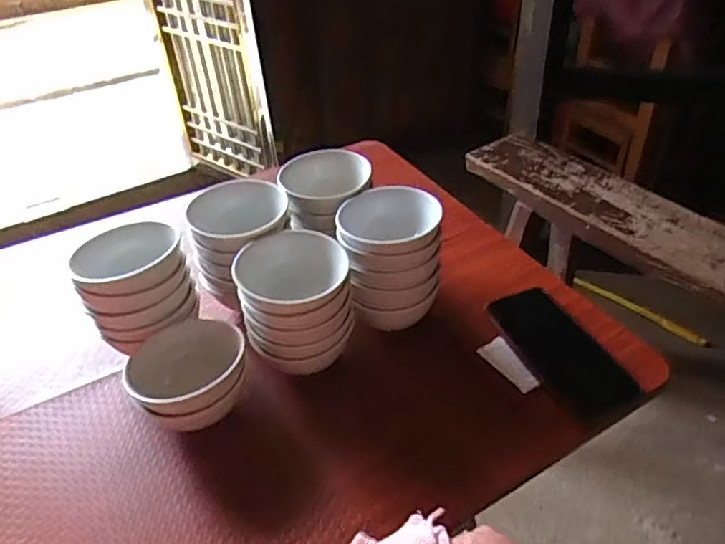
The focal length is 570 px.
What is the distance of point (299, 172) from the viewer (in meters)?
0.619

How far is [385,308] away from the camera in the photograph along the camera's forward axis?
0.542 meters

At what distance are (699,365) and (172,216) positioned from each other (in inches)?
43.15

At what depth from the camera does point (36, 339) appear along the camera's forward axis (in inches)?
24.06

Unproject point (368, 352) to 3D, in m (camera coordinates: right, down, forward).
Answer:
(0.007, 0.078, 0.551)

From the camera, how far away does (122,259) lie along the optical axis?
0.529 metres

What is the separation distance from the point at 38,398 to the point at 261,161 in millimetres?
1064

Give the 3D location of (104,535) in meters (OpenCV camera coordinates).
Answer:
(-0.196, 0.200, 0.453)

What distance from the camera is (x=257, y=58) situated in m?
1.299

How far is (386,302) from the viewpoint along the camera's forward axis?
53.6cm

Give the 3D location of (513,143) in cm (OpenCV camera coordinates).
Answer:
(25.4, -21.6, 93.5)

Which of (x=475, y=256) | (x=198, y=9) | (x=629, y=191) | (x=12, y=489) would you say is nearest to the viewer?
(x=12, y=489)

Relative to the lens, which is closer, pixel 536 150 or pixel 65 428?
pixel 65 428

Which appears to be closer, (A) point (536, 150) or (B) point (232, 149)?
(A) point (536, 150)

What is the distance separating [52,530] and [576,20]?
1.562 metres

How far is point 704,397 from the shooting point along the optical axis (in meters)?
1.144

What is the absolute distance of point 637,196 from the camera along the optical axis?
0.798 m

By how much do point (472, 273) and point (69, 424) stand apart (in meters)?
0.430

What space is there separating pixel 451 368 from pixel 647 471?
705 millimetres

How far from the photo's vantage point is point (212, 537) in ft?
1.453

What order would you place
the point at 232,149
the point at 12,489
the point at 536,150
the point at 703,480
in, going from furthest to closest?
the point at 232,149 → the point at 703,480 → the point at 536,150 → the point at 12,489

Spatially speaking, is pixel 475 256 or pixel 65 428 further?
pixel 475 256
